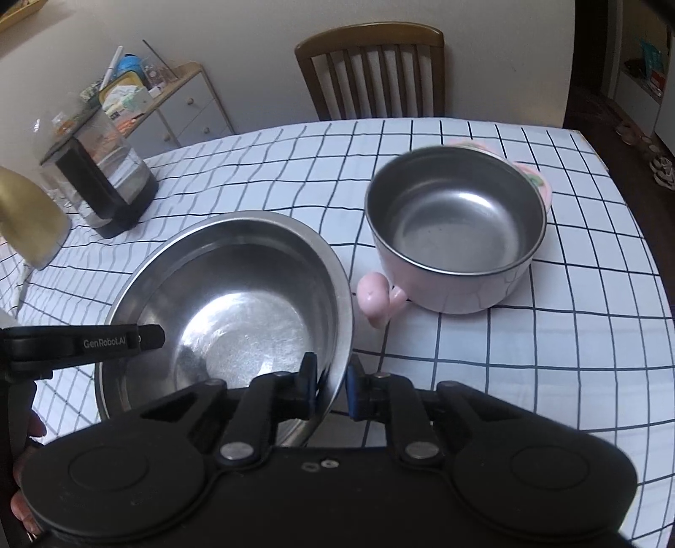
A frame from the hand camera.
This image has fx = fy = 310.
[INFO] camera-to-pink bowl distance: 9.1in
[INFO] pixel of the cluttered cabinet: (169, 110)
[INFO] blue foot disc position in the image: no blue foot disc in view
